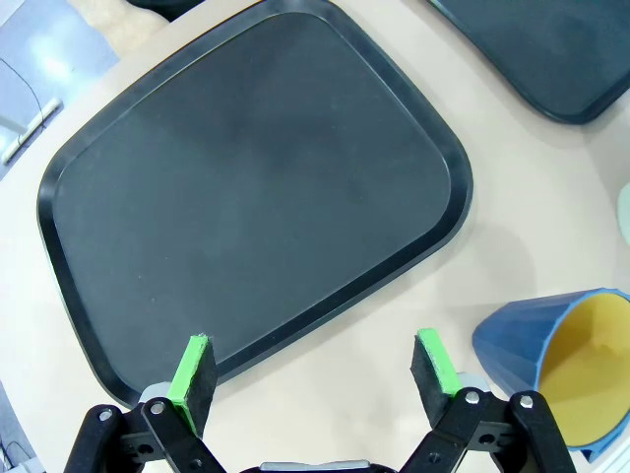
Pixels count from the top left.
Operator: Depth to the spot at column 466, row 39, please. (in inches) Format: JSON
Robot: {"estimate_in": 10.5}
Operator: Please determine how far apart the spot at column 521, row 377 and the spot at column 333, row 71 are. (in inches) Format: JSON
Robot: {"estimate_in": 10.1}
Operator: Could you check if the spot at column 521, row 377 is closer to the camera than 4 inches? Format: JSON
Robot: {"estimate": false}
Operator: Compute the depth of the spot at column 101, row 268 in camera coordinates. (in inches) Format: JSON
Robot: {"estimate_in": 10.7}
